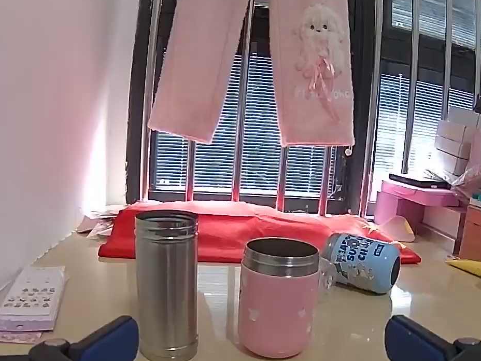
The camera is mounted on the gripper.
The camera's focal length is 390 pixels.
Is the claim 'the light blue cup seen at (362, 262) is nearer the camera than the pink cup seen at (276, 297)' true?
No.
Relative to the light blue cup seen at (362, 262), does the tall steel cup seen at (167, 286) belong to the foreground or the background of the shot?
The foreground.
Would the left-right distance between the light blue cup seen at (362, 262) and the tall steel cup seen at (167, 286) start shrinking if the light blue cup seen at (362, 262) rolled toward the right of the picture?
No.
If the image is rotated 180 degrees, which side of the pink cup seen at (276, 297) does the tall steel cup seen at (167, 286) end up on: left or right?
Right.
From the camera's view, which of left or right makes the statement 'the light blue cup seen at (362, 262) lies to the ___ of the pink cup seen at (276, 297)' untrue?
Left.
